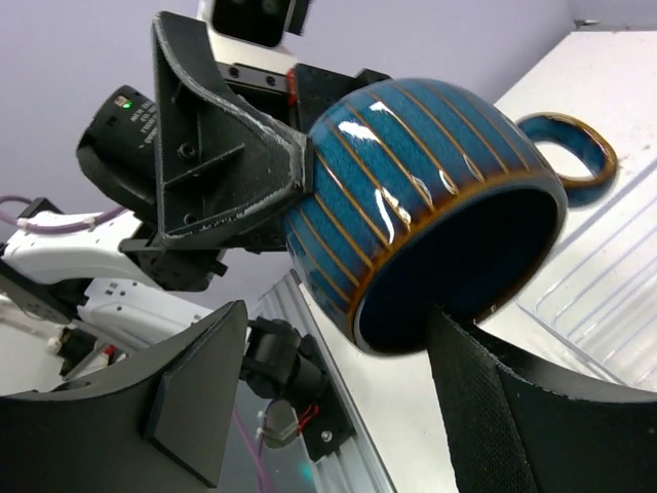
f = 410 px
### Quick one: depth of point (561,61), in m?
0.713

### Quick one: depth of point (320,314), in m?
0.699

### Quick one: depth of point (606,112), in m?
0.572

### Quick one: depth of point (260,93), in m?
0.208

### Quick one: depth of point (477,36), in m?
0.731

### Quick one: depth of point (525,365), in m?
0.088

